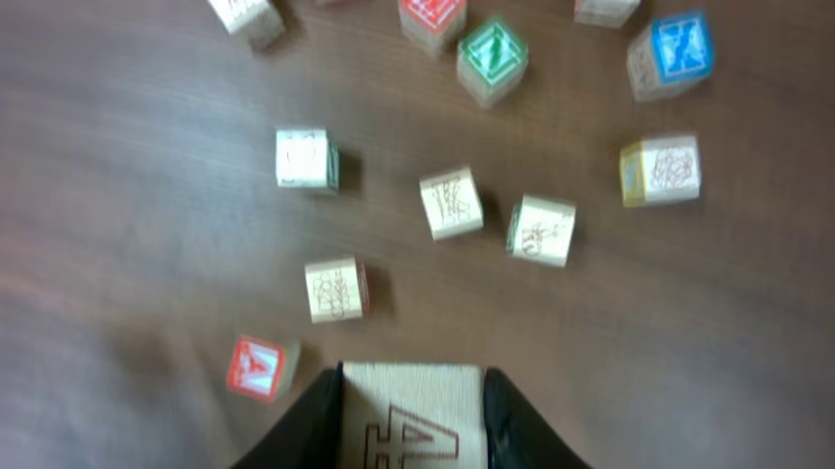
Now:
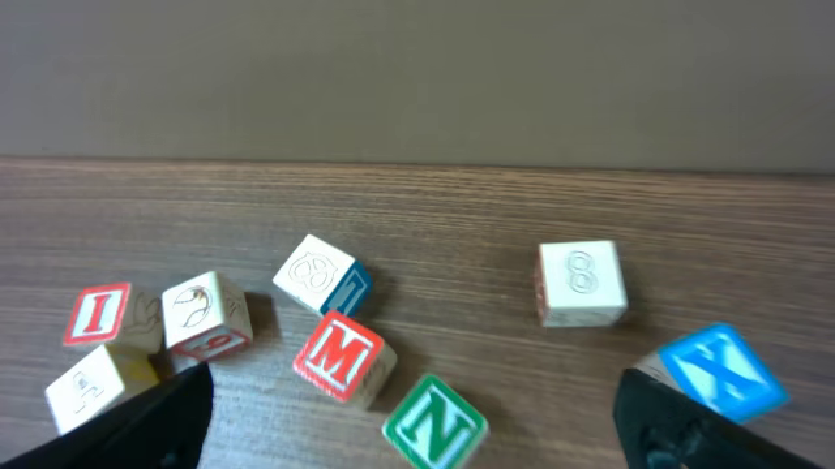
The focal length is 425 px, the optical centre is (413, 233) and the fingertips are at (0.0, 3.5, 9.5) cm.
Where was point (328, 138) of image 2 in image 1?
out of view
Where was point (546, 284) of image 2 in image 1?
out of view
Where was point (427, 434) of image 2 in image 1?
[488, 50]
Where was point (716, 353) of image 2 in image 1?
[687, 31]
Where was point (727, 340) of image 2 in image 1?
[697, 23]
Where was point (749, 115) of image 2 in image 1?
out of view
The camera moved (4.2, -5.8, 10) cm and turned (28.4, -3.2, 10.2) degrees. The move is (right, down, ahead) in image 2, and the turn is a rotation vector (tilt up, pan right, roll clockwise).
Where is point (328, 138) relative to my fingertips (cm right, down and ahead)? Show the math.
Same point in image 1: out of view, so can't triangulate
Estimated depth ≈ 25.2 cm
Right of the camera = (x − centre x) × depth / focal length = (328 − 413) × 25.2 / 425 = -5.0 cm
Down from the camera = (y − centre y) × depth / focal length = (138 − 233) × 25.2 / 425 = -5.6 cm
Offset = (right, down, depth) − fingertips = (-5.0, -5.6, 25.2) − (0.0, 3.5, 9.5) = (-5.0, -9.1, 15.7) cm
Between the fingers? no
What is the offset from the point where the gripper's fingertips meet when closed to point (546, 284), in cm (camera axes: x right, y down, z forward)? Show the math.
Same point in image 1: out of view, so can't triangulate
Estimated depth ≈ 17.7 cm
Right of the camera = (x − centre x) × depth / focal length = (546 − 413) × 17.7 / 425 = 5.5 cm
Down from the camera = (y − centre y) × depth / focal length = (284 − 233) × 17.7 / 425 = 2.1 cm
Offset = (right, down, depth) − fingertips = (5.5, 2.1, 17.7) − (0.0, 3.5, 9.5) = (5.5, -1.4, 8.2) cm
Between the fingers? no
